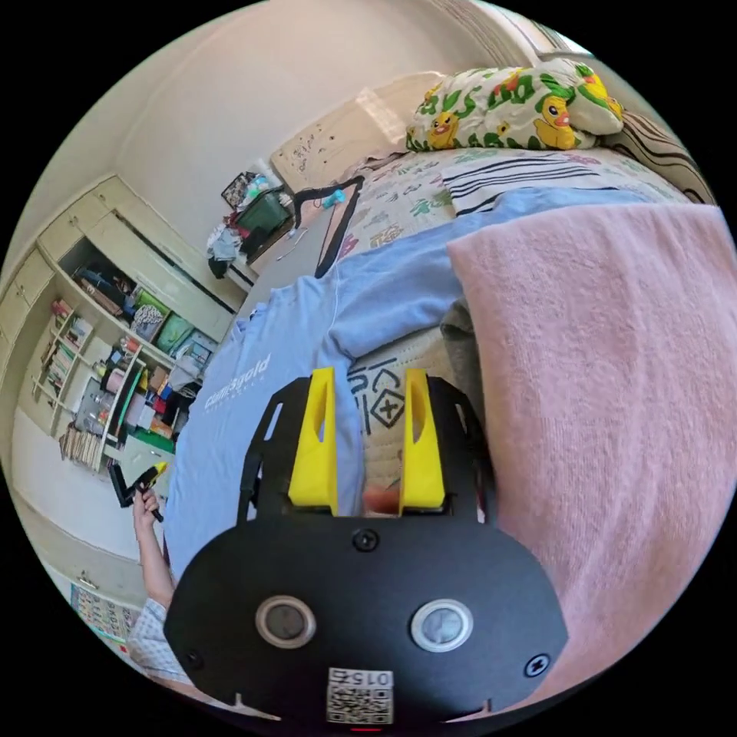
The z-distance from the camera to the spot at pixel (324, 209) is 121.3 centimeters.
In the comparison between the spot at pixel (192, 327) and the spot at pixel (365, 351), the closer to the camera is the spot at pixel (365, 351).
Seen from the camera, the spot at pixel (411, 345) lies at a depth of 24.9 centimeters.
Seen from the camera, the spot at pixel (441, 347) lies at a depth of 22.3 centimeters.
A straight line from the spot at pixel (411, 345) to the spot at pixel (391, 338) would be 2.8 centimeters long.
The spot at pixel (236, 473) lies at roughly 29.6 centimeters from the camera.
